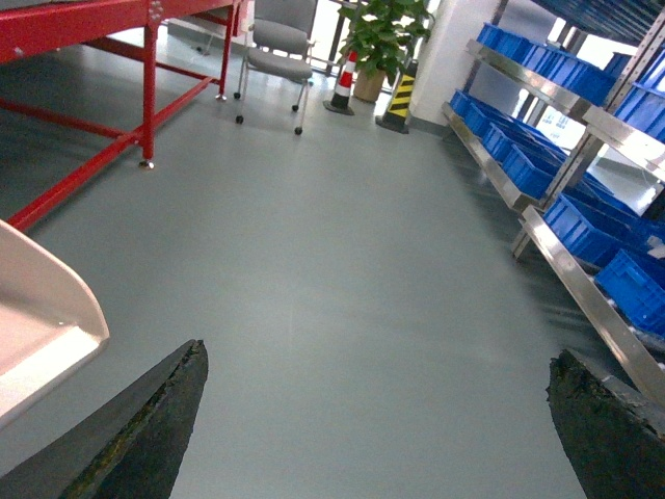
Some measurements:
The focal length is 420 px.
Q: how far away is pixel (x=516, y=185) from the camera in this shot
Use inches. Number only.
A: 96.8
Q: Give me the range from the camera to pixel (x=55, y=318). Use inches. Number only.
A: 9.2
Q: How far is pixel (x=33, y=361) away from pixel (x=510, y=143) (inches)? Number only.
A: 113.9
